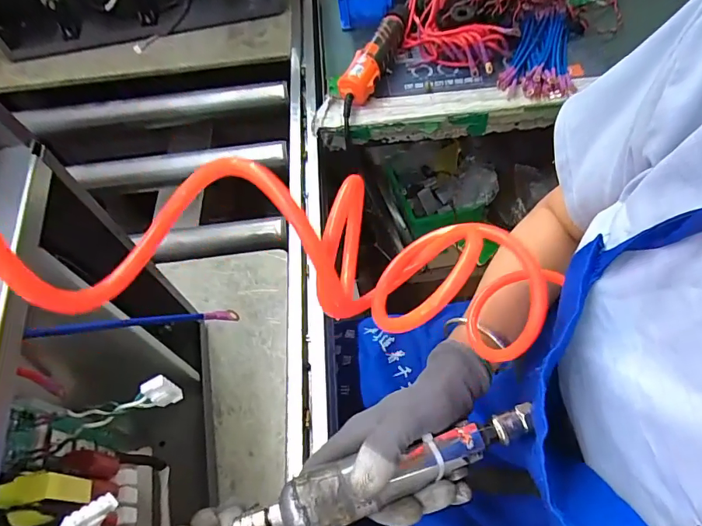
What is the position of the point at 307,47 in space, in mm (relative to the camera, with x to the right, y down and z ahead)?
(-73, -389, 843)

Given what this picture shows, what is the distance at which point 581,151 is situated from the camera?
31.8 cm

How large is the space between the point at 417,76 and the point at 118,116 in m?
0.509

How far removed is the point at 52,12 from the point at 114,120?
237 millimetres

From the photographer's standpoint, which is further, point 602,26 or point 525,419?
point 602,26

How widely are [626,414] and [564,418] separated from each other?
0.071 m

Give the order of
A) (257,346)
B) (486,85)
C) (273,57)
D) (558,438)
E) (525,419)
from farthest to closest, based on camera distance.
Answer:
(273,57)
(486,85)
(257,346)
(525,419)
(558,438)

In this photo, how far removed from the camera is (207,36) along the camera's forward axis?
34.46 inches

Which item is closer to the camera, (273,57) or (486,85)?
(486,85)

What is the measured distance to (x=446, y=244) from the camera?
27.0 cm

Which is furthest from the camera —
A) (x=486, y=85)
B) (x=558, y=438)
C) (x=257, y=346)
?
(x=486, y=85)

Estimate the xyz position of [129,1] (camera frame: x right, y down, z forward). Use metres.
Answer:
(-0.386, -0.460, 0.864)

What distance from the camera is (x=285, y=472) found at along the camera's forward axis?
1.319ft

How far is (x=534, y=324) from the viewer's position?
25.9cm

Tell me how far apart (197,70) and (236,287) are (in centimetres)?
47.9

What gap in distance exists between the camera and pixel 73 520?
0.204m

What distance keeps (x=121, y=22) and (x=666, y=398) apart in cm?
102.5

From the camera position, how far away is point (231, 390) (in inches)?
17.93

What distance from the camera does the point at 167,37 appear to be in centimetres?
89.3

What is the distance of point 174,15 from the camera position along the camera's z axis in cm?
97.7

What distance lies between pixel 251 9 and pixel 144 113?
12.12 inches

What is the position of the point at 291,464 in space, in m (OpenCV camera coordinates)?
(-0.055, 0.190, 0.406)
